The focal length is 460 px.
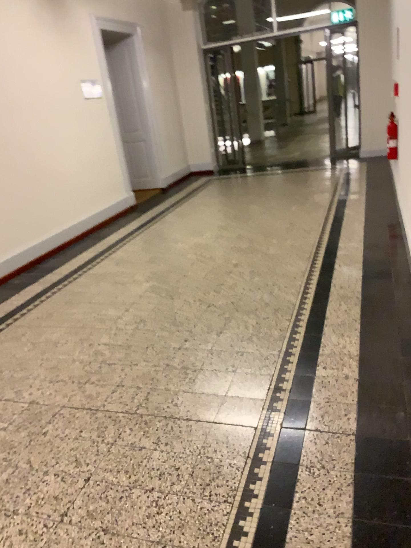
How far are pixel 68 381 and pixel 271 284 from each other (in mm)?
1605

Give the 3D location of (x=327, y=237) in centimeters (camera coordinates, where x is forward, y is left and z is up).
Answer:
(420, -112, 28)

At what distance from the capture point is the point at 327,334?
266 cm

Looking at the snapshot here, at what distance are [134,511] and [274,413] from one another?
29.0 inches

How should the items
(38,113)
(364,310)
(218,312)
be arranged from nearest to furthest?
(364,310) → (218,312) → (38,113)

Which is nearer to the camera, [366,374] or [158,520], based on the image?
[158,520]

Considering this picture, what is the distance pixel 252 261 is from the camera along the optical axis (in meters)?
3.92

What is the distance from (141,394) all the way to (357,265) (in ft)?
6.77

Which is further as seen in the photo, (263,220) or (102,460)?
(263,220)

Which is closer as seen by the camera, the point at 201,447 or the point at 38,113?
the point at 201,447

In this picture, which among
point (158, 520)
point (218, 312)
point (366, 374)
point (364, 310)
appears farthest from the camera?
point (218, 312)

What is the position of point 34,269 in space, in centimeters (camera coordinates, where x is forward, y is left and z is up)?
(450, 167, -2)

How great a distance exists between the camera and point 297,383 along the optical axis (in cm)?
228

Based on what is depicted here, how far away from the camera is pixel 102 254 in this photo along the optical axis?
15.5 ft

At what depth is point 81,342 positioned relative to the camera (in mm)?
2959

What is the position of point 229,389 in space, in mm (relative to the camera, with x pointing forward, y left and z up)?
(2277, -122, -603)

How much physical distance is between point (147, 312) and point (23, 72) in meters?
2.98

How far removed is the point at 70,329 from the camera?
3152 millimetres

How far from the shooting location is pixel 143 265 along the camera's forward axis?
4.20 meters

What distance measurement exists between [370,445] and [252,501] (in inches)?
20.9

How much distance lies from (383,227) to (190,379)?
2700mm

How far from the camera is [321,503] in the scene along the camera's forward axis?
158 cm

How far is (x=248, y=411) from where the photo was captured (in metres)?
2.10
